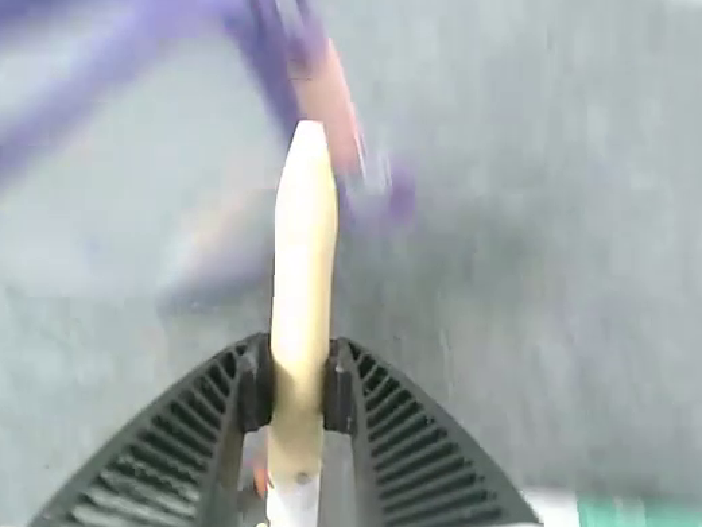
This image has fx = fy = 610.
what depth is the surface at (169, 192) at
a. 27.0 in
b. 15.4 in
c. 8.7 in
b

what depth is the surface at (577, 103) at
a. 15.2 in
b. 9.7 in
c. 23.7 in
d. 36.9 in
a

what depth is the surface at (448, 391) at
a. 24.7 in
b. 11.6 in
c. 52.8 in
b

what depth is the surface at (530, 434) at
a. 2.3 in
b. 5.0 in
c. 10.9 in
c

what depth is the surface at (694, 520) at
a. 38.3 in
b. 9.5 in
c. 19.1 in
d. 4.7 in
b

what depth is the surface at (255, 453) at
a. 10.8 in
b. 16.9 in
a

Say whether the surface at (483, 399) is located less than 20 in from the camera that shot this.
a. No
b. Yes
b

